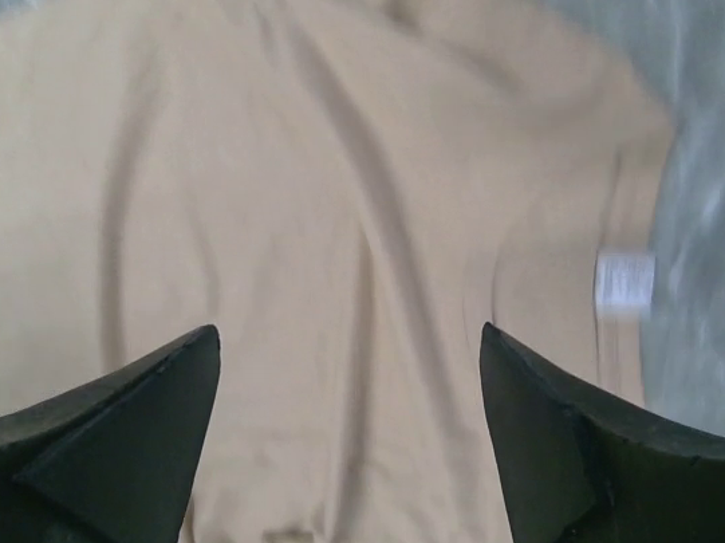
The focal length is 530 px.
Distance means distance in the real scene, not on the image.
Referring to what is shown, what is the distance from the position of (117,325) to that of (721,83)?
1.325 feet

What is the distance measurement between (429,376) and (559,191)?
0.447 feet

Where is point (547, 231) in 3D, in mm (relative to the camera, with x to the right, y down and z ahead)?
(107, -23, 305)

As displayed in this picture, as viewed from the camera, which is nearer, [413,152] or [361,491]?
[413,152]

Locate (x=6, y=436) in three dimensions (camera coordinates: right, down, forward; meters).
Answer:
(-0.049, 0.023, 0.072)

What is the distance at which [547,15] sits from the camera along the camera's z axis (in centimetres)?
28.9

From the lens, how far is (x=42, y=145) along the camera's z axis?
0.368 m

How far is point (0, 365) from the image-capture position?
40.4 cm

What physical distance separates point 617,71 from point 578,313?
0.136 m

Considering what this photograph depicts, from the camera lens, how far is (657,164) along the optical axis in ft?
0.944

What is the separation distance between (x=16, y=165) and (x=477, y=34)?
327 mm

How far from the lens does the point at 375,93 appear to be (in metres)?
0.314

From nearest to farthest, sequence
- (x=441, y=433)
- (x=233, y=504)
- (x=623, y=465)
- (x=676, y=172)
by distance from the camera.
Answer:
(x=623, y=465) → (x=676, y=172) → (x=441, y=433) → (x=233, y=504)

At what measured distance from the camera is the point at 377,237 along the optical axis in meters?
0.327

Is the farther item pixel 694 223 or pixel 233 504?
pixel 233 504

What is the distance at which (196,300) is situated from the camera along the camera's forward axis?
36.0cm

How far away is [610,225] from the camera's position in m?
0.298

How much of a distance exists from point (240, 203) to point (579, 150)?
0.208 m

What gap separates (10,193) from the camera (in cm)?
37.9

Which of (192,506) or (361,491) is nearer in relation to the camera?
(361,491)

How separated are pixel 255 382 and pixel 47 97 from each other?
9.57 inches

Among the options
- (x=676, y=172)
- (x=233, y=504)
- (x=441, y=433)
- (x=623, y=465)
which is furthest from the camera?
(x=233, y=504)

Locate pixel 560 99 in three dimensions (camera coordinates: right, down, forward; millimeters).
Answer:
(111, -96, 294)
